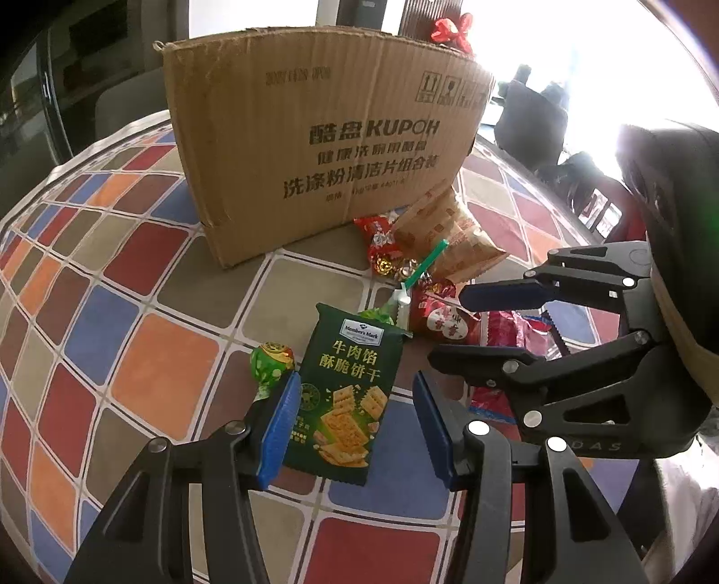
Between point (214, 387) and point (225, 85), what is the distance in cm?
15.4

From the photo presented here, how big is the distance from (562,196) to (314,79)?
63.4 cm

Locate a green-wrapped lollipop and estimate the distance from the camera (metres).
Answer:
(269, 359), 0.129 metres

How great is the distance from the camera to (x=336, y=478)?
119mm

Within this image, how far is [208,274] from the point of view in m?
0.177

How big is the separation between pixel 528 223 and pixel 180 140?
34.1 centimetres

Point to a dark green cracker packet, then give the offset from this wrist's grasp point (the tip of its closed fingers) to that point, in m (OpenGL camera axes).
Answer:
(343, 399), offset (-0.006, -0.010, 0.004)

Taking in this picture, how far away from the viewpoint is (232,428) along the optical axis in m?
0.073

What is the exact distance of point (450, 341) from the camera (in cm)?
16.6

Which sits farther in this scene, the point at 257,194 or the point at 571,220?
the point at 571,220

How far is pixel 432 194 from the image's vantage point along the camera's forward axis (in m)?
0.200

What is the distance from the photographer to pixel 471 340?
16.1 cm

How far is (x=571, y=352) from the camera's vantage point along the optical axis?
0.602 ft

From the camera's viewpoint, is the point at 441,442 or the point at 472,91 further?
the point at 472,91

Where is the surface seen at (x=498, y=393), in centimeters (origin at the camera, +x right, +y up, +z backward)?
(8.4, -5.2, -14.2)

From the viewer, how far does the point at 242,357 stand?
0.497 feet

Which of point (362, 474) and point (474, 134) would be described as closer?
point (362, 474)

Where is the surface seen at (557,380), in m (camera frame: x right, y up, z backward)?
(0.075, -0.028, -0.081)

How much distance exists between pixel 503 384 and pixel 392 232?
0.140 metres
